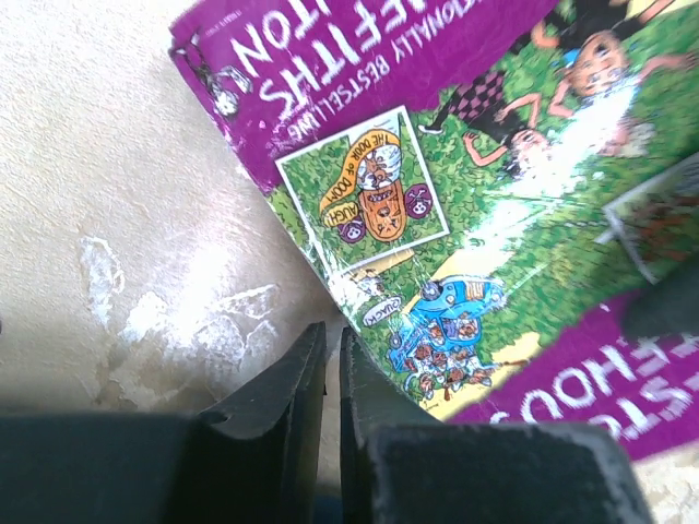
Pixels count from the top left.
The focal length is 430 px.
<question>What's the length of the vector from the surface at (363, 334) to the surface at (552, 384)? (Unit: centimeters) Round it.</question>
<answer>6 centimeters</answer>
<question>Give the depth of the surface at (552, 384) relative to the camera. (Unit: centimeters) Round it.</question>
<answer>14 centimeters</answer>
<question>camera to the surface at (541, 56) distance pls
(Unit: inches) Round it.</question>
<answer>4 inches</answer>
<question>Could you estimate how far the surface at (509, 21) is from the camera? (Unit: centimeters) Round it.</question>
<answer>11 centimeters</answer>
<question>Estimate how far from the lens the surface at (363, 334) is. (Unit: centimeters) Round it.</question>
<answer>13 centimeters</answer>
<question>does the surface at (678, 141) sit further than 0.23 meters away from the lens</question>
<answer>no</answer>
